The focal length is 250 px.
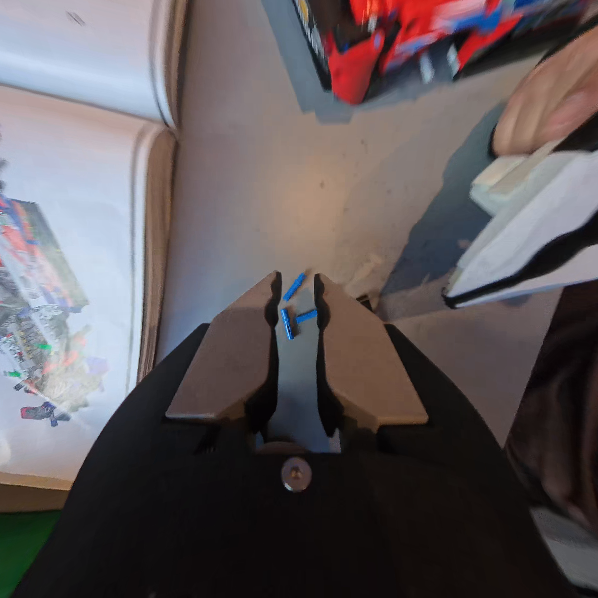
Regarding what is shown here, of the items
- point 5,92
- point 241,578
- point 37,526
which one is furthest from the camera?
point 37,526

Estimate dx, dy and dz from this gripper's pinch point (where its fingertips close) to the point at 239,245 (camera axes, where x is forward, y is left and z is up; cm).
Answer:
(3.2, 4.3, 2.4)

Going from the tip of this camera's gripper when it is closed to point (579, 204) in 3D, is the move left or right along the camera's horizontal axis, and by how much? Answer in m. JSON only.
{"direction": "right", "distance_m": 0.102}

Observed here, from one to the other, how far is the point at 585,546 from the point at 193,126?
0.582 metres

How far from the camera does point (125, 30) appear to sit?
5.33 inches

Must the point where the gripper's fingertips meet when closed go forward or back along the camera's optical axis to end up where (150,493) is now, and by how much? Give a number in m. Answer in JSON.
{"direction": "back", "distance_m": 0.105}

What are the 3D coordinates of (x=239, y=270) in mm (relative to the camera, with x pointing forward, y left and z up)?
(186, 44, 21)

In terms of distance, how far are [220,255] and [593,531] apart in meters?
0.426

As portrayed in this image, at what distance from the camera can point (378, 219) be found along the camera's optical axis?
0.622 feet

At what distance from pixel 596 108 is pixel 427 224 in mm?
97

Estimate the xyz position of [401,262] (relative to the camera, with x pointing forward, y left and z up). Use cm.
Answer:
(19.4, -8.0, 2.9)

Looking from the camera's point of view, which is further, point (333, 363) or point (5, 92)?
point (5, 92)

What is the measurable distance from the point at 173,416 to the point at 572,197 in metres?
0.148

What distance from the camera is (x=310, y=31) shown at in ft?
0.519

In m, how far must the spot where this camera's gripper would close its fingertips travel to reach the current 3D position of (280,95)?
0.131

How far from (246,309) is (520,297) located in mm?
224

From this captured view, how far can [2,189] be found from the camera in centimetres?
13.8

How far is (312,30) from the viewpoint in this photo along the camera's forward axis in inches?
6.19

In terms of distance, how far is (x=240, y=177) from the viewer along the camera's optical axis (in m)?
0.180

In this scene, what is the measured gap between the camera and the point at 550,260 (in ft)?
0.345

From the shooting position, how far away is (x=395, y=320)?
0.197 metres

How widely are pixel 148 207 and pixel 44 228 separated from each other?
6.0 cm

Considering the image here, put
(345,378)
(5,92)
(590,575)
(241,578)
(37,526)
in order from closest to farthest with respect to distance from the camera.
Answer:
(241,578), (345,378), (5,92), (37,526), (590,575)

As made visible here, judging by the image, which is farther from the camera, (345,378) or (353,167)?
(353,167)

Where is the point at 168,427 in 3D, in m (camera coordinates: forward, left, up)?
(0.062, 0.032, -0.032)

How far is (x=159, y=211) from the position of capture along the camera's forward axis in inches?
6.37

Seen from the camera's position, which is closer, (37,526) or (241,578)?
(241,578)
